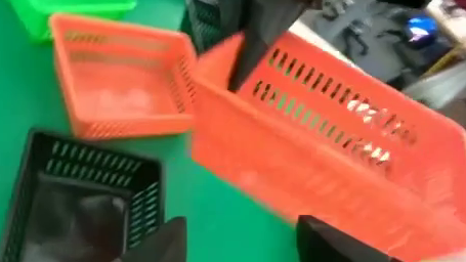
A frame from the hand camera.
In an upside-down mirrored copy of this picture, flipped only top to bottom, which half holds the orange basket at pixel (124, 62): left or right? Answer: left
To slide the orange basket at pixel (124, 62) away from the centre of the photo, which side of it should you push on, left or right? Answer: right
